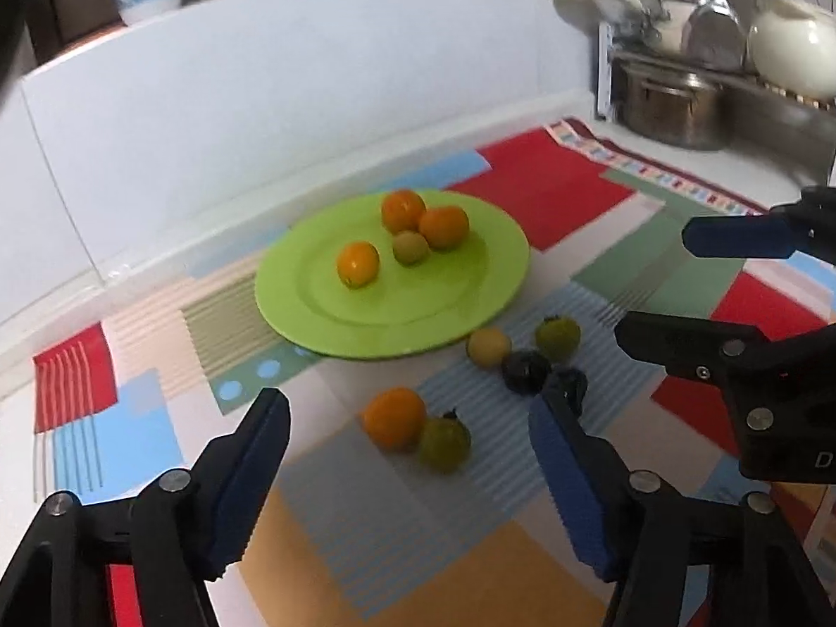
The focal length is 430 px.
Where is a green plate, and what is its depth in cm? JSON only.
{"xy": [423, 306], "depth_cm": 30.8}
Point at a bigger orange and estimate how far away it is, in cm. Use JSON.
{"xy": [404, 205], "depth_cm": 36.9}
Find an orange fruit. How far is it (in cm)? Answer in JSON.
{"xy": [392, 418], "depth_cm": 21.5}
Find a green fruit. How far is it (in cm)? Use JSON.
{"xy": [443, 447], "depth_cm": 20.0}
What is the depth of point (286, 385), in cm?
26.9
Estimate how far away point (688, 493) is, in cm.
17.0
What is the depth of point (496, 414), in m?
0.23
